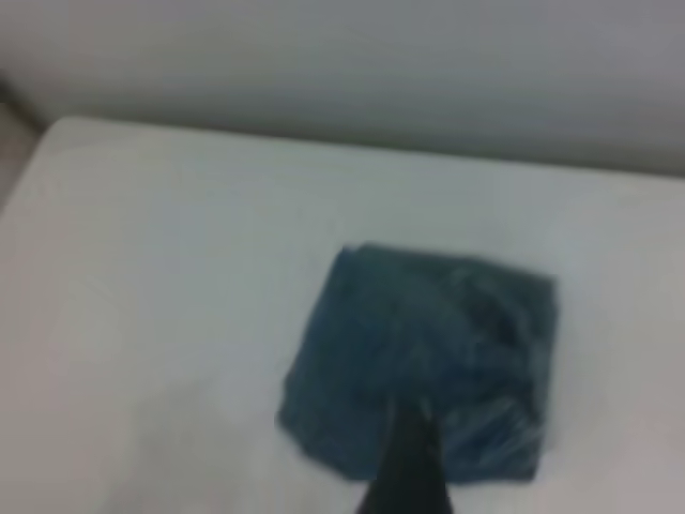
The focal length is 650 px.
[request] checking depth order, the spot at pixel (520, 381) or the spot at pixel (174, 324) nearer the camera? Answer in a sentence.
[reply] From the camera's viewpoint, the closer of the spot at pixel (520, 381) and the spot at pixel (174, 324) is the spot at pixel (520, 381).
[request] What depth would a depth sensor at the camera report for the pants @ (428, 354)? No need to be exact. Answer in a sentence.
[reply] The range from the camera to the pants @ (428, 354) is 620 mm.
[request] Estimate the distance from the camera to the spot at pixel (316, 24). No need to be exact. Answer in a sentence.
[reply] Relative to the camera, the spot at pixel (316, 24) sits at a depth of 737 mm.
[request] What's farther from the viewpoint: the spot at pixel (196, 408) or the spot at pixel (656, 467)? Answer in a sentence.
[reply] Comparing the spot at pixel (196, 408) with the spot at pixel (656, 467), the object at greater depth is the spot at pixel (196, 408).
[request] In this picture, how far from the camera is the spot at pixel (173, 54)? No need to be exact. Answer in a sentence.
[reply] In this image, the depth of the spot at pixel (173, 54) is roughly 843 mm.
